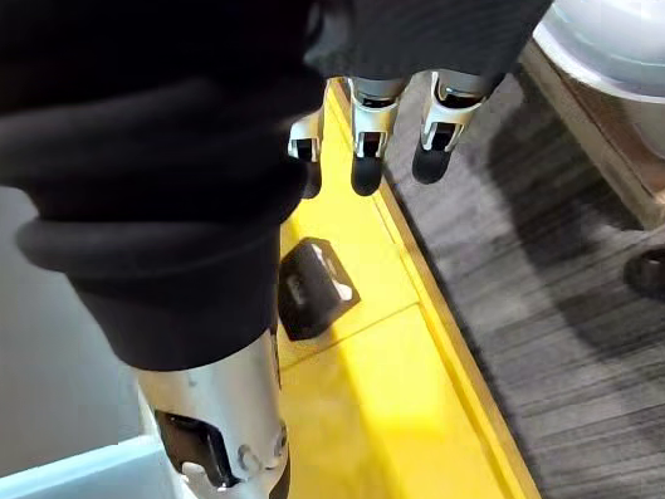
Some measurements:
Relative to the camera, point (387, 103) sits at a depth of 5.7 inches.
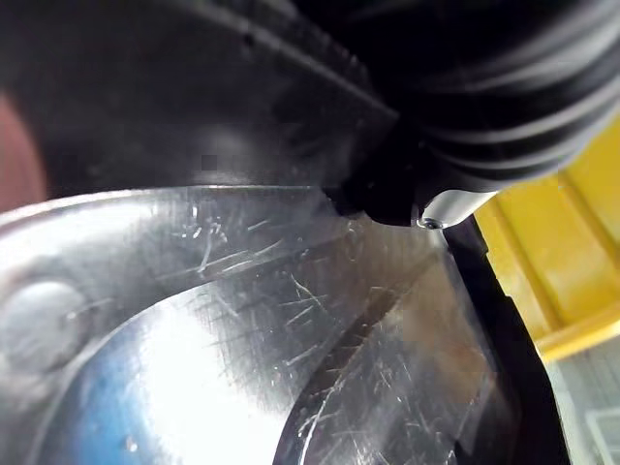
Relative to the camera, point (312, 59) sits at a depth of 2.7 inches.
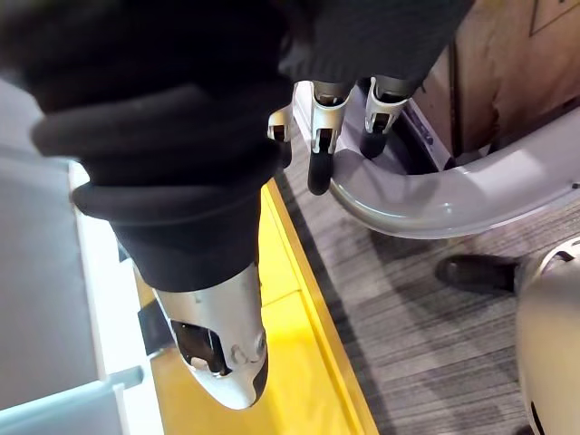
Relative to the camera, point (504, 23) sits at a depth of 5.1 inches.
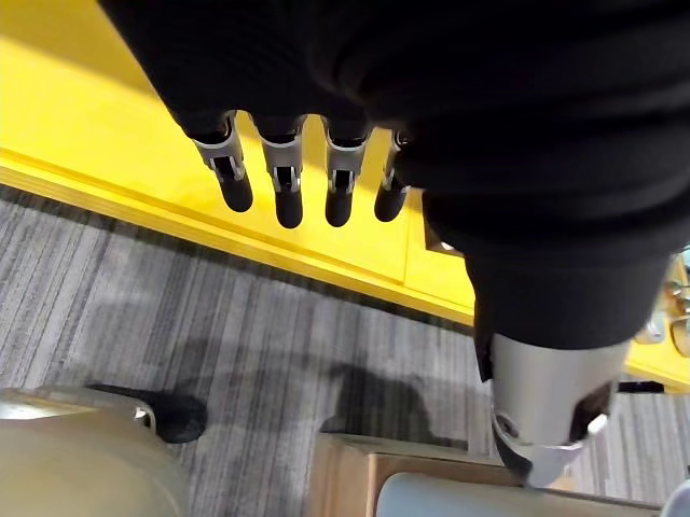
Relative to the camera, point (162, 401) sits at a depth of 19.5 inches.
